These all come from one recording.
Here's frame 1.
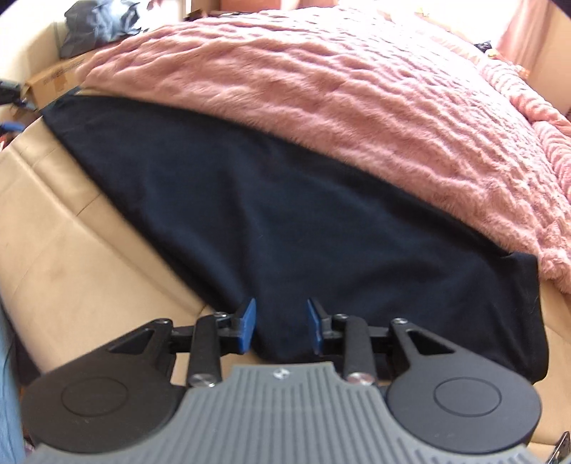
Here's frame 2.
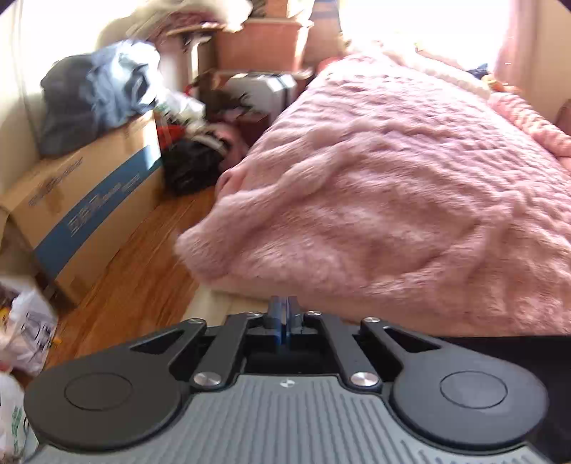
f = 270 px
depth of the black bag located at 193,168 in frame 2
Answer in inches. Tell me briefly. I'd say 43.0 inches.
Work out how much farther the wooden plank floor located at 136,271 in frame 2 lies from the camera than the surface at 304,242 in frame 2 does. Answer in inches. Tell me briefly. Just about 21.6 inches.
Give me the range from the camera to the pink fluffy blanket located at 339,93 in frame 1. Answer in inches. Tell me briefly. I'd estimate 14.1 inches.
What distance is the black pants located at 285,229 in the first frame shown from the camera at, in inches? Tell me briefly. Roughly 9.9 inches from the viewpoint.
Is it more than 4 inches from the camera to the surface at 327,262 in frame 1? yes
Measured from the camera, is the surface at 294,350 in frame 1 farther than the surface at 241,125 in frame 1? no
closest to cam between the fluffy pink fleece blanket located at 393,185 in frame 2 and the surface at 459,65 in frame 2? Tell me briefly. Pretty sure it's the fluffy pink fleece blanket located at 393,185 in frame 2.
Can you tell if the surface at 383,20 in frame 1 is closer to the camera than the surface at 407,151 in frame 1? no
